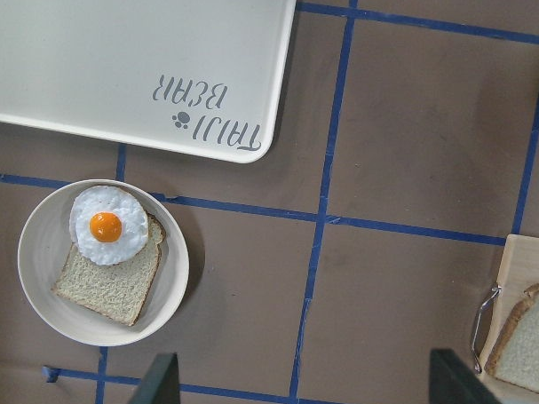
What move in the gripper's own frame would carry the fingertips to the brown paper table cover near (x=384, y=158)?
121 mm right, then 83 mm up, then 336 mm forward
How far forward until the jaws are level with the round cream-white plate near (x=39, y=265)?
325 mm
Should the TCP slide left or right to align with the round cream-white plate near (x=39, y=265)?
left
